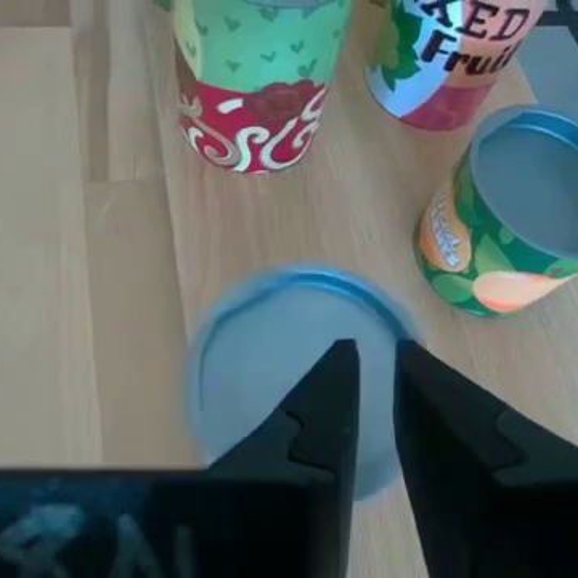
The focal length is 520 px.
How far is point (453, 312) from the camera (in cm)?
21.9
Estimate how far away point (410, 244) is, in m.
0.229
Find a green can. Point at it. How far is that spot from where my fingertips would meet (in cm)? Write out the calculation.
Where the fingertips would meet: at (373, 374), depth ≈ 10.9 cm
Green can: at (525, 217), depth ≈ 17.8 cm
Forward = object depth − fingertip depth = 17.8 − 10.9 = 6.9 cm
Right of the fingertips ≈ 5.9 cm
Down from the fingertips ≈ -4.2 cm
Total distance = √(forward² + right² + down²) = √(6.9² + 5.9² + (-4.2)²) = 10.0 cm
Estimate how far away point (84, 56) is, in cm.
29.2
